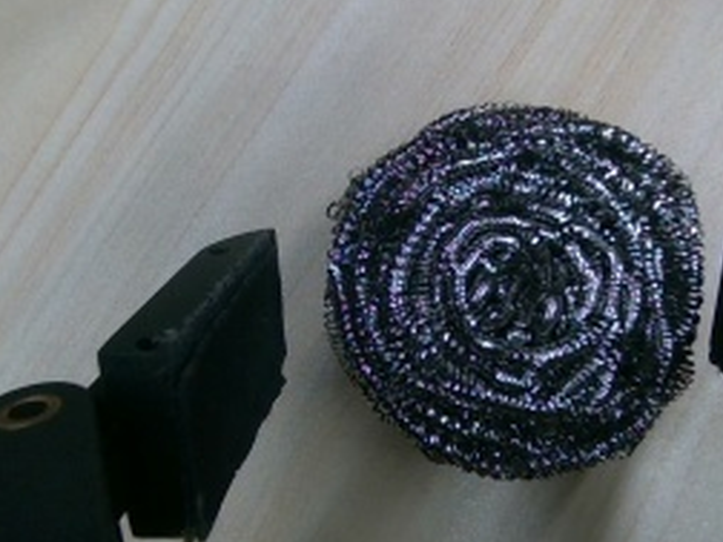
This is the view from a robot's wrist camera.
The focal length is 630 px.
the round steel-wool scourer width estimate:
2 inches.
